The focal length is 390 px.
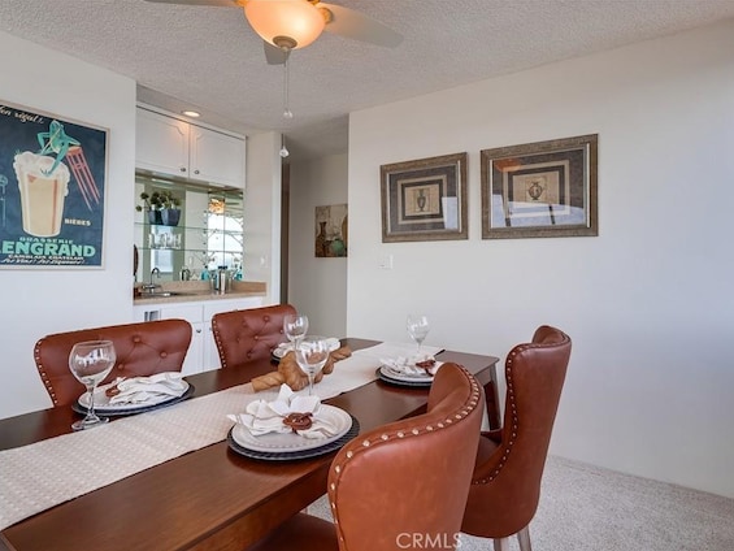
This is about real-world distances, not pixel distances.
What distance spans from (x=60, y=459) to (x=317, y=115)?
3.00 m

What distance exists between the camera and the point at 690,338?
2.00m

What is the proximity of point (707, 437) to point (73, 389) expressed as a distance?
281cm

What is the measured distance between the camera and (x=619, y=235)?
2179 millimetres

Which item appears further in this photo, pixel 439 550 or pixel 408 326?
pixel 408 326

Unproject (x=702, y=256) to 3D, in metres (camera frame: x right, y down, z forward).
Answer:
(1.74, -0.10, 1.96)

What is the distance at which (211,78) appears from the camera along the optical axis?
2.68m

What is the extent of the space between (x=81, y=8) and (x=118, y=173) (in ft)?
3.28

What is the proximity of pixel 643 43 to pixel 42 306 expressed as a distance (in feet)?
12.3

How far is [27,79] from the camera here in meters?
2.33

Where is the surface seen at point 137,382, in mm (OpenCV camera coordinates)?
(-688, 322, 1214)

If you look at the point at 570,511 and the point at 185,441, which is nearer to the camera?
the point at 185,441

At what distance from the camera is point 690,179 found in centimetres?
199

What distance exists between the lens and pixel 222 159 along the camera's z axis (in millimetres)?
3727

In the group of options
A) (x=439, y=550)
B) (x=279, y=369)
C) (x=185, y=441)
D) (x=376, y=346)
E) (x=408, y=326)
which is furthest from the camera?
(x=376, y=346)

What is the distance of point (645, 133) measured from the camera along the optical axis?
2.11m

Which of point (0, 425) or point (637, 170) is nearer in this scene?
point (0, 425)

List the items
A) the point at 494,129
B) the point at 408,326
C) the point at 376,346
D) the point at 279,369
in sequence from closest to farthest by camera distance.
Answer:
1. the point at 279,369
2. the point at 408,326
3. the point at 376,346
4. the point at 494,129

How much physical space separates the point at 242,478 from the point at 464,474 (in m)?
0.43

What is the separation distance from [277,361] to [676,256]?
211 cm

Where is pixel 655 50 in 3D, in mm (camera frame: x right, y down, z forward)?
(1582, -1235, 2088)

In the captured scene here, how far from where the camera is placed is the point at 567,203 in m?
2.32

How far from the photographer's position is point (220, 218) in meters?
4.03
